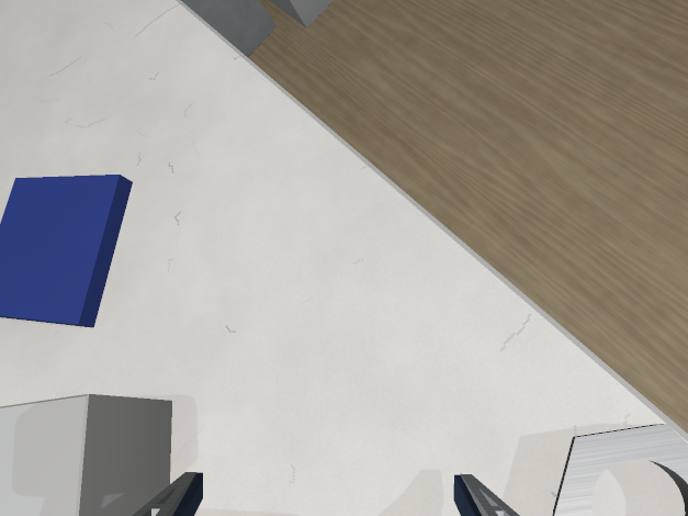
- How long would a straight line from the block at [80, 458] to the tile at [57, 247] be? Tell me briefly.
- Around 12.0 centimeters.
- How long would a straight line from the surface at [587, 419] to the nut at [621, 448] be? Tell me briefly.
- Around 2.3 centimeters.
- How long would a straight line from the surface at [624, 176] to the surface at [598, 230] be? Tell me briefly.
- Around 12.3 centimeters.
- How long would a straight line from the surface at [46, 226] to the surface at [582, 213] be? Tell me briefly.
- Around 101.4 centimeters.
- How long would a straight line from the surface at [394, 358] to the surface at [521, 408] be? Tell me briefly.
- Around 4.4 centimeters.
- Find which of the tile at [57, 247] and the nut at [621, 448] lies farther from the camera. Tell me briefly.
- My answer is the tile.
